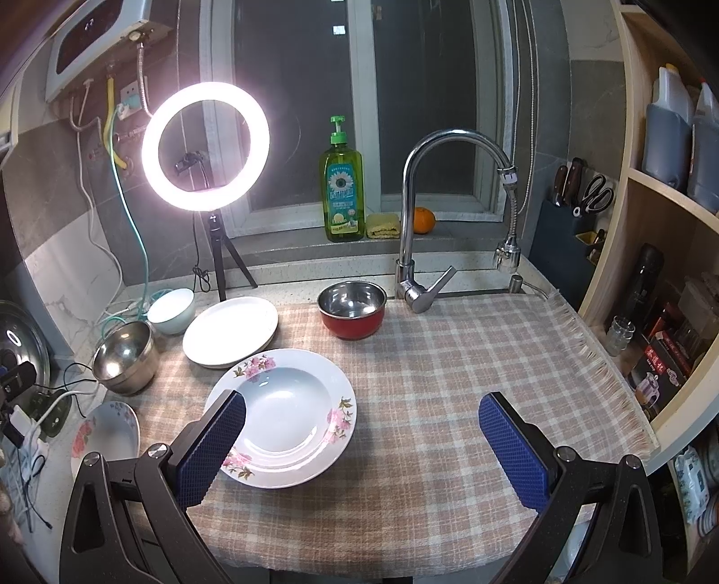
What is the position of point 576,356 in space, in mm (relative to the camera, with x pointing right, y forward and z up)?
(387, 384, -79)

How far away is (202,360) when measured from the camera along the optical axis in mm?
379

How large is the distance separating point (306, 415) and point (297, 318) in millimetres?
205

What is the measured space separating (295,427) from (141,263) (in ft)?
2.162

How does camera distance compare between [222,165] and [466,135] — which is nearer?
[466,135]

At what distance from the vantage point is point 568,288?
51.1 cm

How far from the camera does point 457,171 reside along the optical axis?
686 mm

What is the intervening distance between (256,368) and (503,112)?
2.719 feet

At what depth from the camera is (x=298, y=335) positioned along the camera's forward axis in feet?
1.484

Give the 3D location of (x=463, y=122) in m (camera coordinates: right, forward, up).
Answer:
(0.277, 0.583, 0.510)

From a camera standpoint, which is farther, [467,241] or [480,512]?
[467,241]

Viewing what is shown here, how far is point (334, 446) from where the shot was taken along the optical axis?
0.915 ft

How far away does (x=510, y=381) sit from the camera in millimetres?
360

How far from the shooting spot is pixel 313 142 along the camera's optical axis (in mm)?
586

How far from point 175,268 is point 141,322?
280mm

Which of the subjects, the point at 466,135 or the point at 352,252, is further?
the point at 352,252

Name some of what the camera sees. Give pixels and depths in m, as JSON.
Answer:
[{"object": "pink-flowered white soup plate", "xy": [288, 416], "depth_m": 0.334}]

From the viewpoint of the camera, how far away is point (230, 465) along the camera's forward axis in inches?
10.06
